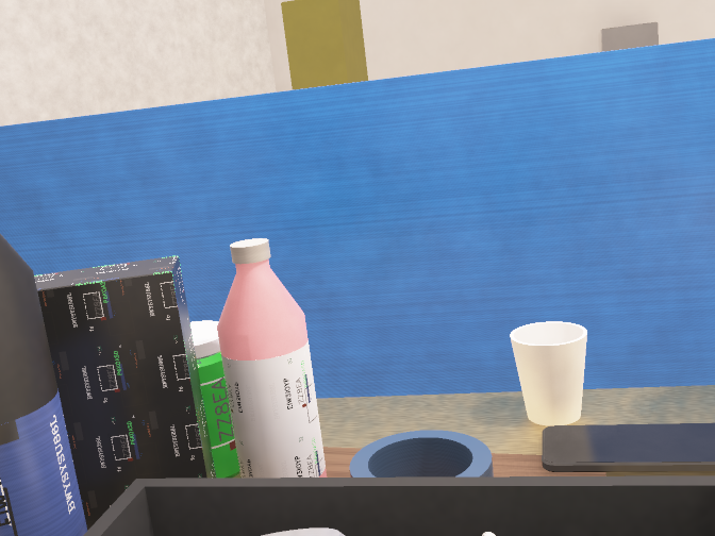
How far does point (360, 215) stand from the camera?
1.09 m

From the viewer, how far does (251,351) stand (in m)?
0.65

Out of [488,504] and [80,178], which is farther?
[80,178]

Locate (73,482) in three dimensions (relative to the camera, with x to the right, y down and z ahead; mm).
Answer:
(-181, 137, 547)

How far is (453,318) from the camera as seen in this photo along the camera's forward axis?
3.613ft

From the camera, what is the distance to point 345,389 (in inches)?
45.47

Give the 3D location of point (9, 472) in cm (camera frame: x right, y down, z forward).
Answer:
(-20.5, 12.0, 50.1)

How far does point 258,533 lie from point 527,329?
0.34m

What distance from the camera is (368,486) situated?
0.54 m

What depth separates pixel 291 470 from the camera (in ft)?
2.20

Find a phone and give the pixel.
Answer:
(643,448)

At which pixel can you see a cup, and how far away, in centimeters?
(551,370), 75.1 centimeters

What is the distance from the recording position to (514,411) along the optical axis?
0.81 m

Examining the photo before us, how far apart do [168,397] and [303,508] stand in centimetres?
13.8

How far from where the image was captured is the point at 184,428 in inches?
24.80

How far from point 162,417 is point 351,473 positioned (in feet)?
0.47

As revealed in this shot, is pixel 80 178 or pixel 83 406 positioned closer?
pixel 83 406

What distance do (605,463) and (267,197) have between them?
23.05 inches
